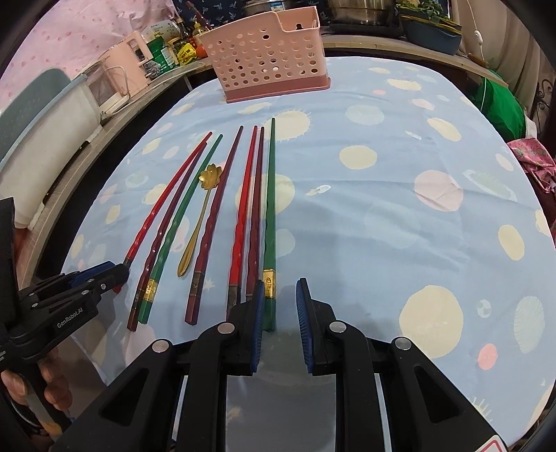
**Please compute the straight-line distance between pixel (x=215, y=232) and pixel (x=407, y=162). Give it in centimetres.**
Looks like 18.2 cm.

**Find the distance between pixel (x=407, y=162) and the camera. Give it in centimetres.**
It's 16.3 cm away.

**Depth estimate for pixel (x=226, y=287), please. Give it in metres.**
It's 0.146 m away.

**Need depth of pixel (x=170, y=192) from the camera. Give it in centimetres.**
Somewhere near 22.3 cm.

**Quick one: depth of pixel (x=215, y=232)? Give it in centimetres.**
Close to 17.5 cm.

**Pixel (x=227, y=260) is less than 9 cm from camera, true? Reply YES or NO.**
NO

